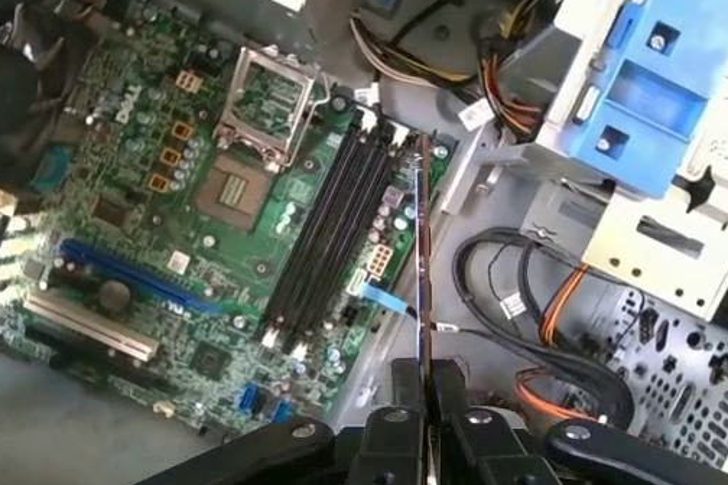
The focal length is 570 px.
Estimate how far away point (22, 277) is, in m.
0.372
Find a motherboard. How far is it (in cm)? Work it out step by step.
Pixel: (226, 201)
Edges: (140, 403), (281, 57)
Span in the image = sqrt((281 - 140)**2 + (403 - 57)**2) = 374 px
True span ~ 24.6 cm
Depth = focal length * true span / span in the image = 570 * 24.6 / 374 = 37.5 cm
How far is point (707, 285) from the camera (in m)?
0.231
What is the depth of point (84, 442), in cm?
32.8
